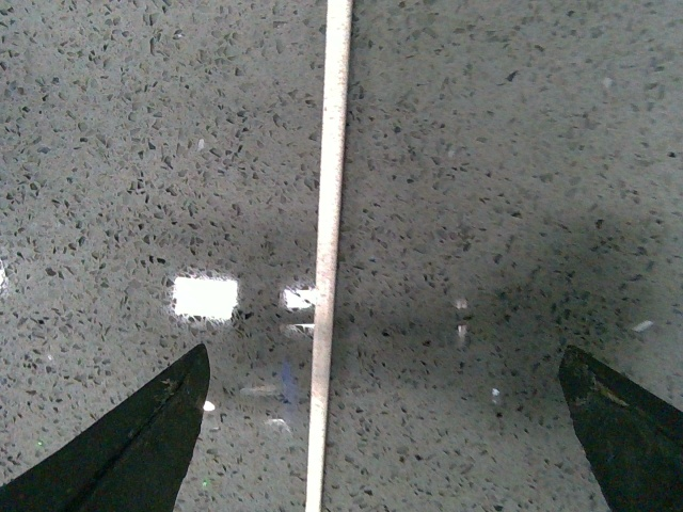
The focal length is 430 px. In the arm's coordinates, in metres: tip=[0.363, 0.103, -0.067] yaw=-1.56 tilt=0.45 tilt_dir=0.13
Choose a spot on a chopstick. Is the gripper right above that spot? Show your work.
Chopstick: pixel (329, 245)
Where the gripper would land: (372, 322)
Error right in the image ≈ -0.014 m
Error up in the image ≈ 0.024 m
Image right, in the arm's axes = (cos(yaw), sin(yaw)) = (cos(-1.56), sin(-1.56)) = (0.011, -1.000)
Image up, in the arm's axes = (-sin(yaw), cos(yaw)) = (1.000, 0.011)
Move = error right × image right + error up × image up = -0.014 × (0.011, -1.000) + 0.024 × (1.000, 0.011) = (0.024, 0.014) m
Target = tip + move = (0.363, 0.103) + (0.024, 0.014) = (0.387, 0.117) m
Length of the move = √(0.024² + 0.014²) = 0.028 m
Lined up (within 0.02 m)? 0.028 ≥ 0.02, so no
